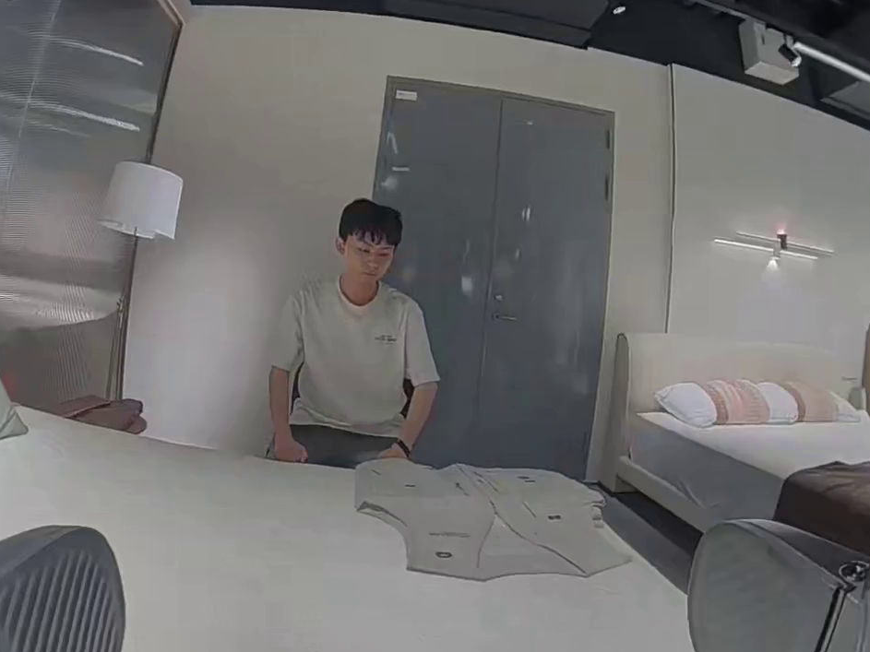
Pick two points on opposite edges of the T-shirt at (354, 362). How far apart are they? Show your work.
Real size ≈ 40.6 cm
Edges: (346, 429), (361, 306)
Size in pixels = √((361 - 346)² + (429 - 306)²) = 124 px
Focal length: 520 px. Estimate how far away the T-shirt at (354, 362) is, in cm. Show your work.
Depth = focal length · real size / size in pixels = 520 · 40.6 / 124 = 170.3 cm
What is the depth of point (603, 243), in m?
3.014
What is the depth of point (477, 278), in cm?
294.5
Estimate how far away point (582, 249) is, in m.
3.004
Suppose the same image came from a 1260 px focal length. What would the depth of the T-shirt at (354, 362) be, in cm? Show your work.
Depth = focal length · real size / size in pixels = 1260 · 40.6 / 124 = 412.5 cm
